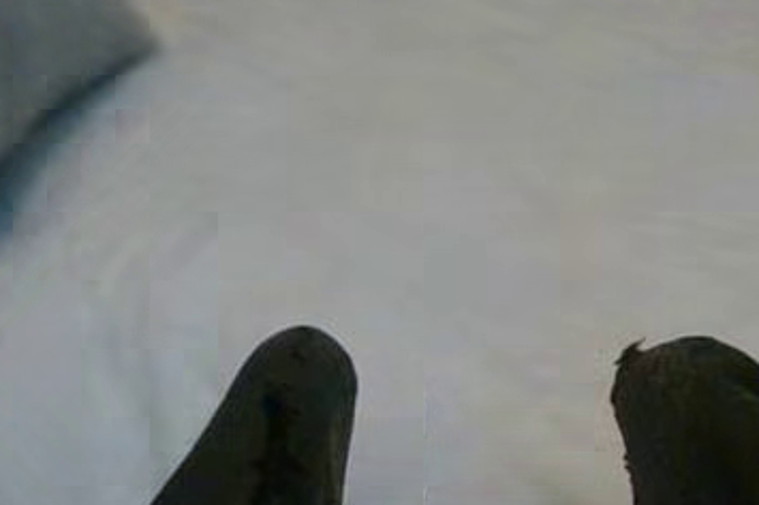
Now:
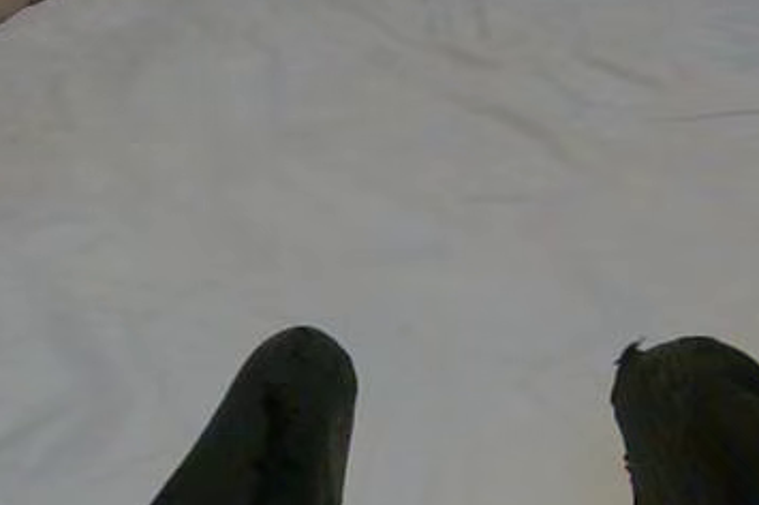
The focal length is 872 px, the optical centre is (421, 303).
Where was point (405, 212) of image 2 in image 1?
[519, 19]
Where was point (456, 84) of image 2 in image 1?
out of view
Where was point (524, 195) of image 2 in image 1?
[609, 5]
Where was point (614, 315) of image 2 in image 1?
[681, 65]
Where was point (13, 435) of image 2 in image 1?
[278, 139]
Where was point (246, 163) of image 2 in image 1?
out of view
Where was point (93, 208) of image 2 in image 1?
[286, 29]
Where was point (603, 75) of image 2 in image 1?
out of view
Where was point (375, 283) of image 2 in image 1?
[505, 57]
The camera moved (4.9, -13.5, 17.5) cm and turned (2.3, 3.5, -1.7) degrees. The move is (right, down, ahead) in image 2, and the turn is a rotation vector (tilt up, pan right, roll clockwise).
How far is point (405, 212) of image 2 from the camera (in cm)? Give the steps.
In image 1: (519, 19)
Lens distortion: small
With the camera's turn undone = (519, 19) rotated by (-2.3, -3.5, 1.7) degrees = (472, 61)
Disparity in y = 61 − 212 = -151 px
Pixels from centre = 61 − 303 = -242 px
Depth = (focal length × move down − pixels from centre × move ahead) / disparity = (872 × (-13.5) − (-242) × 17.5) / (-151) = (-11772 − (-4235)) / (-151) = -7537 / (-151) = 49.9 cm
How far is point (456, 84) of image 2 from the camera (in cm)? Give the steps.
In image 1: out of view, so can't triangulate
Depth by eye ≈ 63.6 cm
